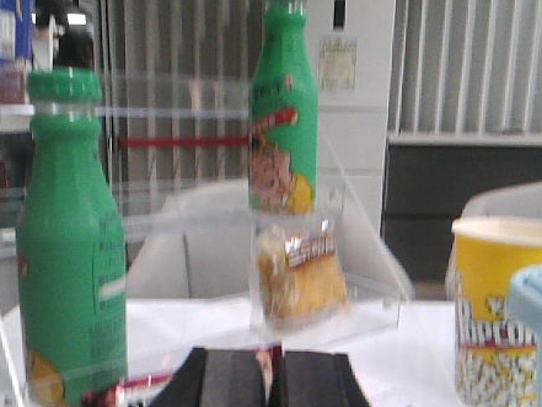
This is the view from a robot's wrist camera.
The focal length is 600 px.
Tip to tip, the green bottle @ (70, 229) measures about 203 mm.
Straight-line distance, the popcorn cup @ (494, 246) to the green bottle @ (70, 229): 390 mm.
